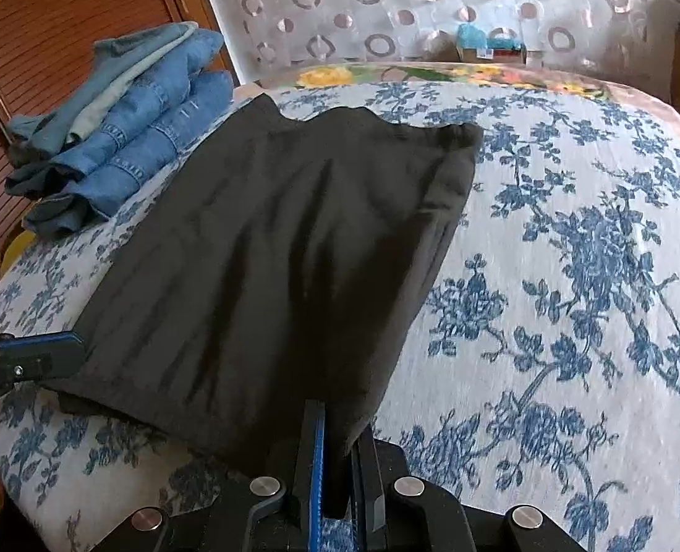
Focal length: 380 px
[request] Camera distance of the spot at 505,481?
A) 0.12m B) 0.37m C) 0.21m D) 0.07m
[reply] A
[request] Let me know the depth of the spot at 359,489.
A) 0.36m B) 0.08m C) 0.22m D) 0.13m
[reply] B
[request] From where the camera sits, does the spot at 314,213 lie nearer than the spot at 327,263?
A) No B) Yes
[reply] A
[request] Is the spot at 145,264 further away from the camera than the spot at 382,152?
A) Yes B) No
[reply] B
